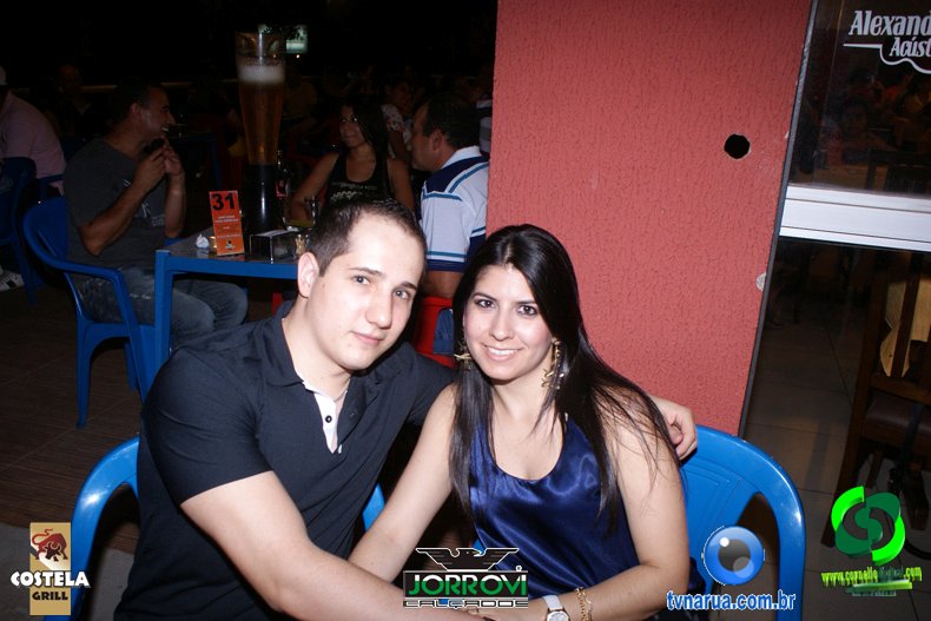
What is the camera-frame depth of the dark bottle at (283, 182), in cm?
318.4
